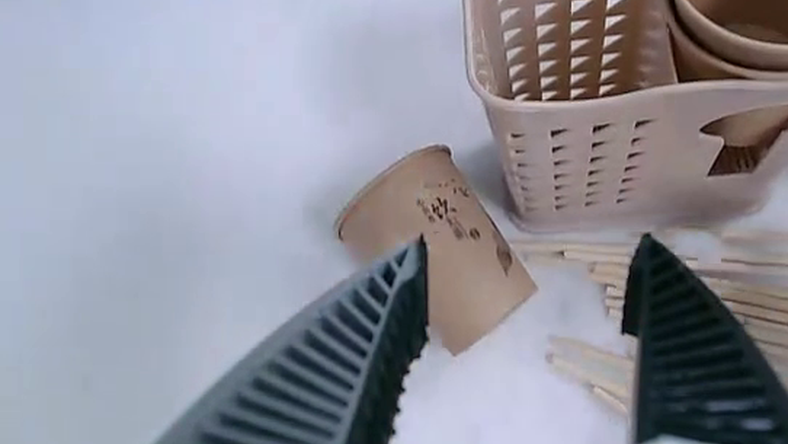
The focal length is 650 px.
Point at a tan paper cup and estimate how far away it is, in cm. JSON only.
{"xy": [476, 280], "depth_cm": 29.7}
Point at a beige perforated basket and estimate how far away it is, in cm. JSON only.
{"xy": [602, 139], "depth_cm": 23.4}
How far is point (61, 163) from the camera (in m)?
0.418
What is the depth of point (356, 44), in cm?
42.6
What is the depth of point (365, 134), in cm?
39.7
